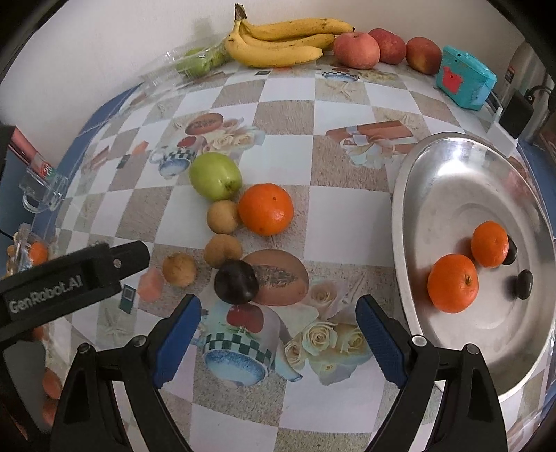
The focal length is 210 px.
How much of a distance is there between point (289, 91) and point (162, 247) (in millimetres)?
227

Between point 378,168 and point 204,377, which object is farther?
point 378,168

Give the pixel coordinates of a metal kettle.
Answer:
(532, 80)

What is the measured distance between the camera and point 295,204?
0.162 meters

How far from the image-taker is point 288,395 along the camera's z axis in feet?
0.369

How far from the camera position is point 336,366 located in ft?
0.379

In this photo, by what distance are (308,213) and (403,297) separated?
91 mm

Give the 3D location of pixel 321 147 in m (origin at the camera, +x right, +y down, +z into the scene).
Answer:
(0.040, -0.084, 0.178)

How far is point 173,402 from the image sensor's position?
0.117m

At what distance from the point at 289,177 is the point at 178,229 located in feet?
0.344

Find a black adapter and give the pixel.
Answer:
(516, 116)

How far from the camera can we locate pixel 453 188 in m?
0.142

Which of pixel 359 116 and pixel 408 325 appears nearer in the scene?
pixel 408 325

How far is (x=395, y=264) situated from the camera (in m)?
0.103

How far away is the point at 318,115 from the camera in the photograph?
0.194 meters

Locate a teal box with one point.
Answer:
(466, 82)

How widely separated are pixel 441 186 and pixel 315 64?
0.263 meters

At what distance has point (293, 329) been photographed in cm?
12.9

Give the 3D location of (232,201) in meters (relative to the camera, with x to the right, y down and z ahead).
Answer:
(-0.033, -0.027, 0.152)

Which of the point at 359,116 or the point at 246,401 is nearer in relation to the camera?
the point at 246,401
